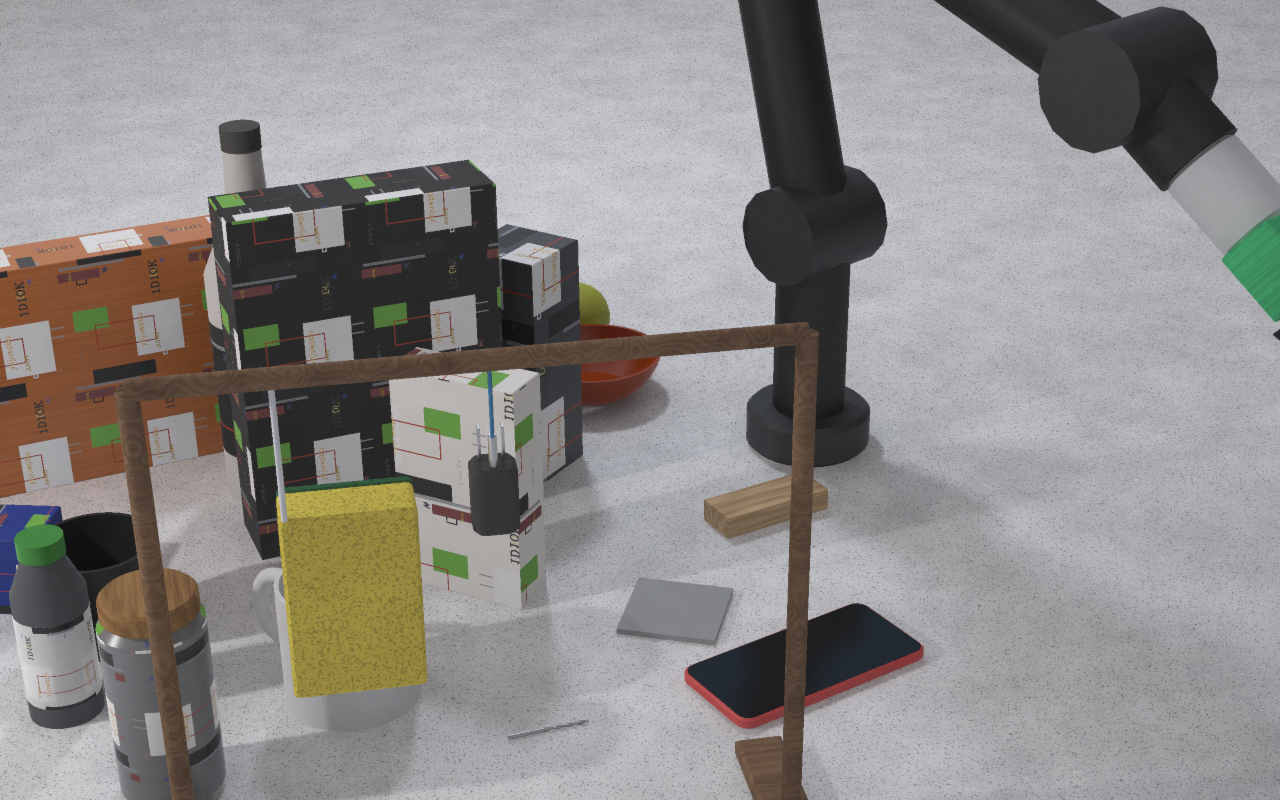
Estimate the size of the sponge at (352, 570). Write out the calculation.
Real size ≈ 11.6 cm
Edge pixels: (344, 482), (363, 690)
Size in pixels = √((363 − 344)² + (690 − 482)²) = 209 px
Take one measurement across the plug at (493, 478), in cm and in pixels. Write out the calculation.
Real size ≈ 5.3 cm
Edge pixels: (491, 438), (496, 534)
Size in pixels = √((496 − 491)² + (534 − 438)²) = 96 px
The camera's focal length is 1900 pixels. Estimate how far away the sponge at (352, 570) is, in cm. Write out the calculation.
Distance = focal length × real size / size in pixels = 1900 × 11.6 / 209 = 105.5 cm
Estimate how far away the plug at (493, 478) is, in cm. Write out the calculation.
Distance = focal length × real size / size in pixels = 1900 × 5.3 / 96 = 104.9 cm
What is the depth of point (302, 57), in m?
2.655
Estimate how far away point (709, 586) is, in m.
1.380
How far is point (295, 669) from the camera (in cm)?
102.2
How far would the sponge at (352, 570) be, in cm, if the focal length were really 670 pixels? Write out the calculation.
Distance = focal length × real size / size in pixels = 670 × 11.6 / 209 = 37.2 cm
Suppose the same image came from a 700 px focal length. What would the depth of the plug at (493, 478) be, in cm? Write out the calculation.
Distance = focal length × real size / size in pixels = 700 × 5.3 / 96 = 38.6 cm
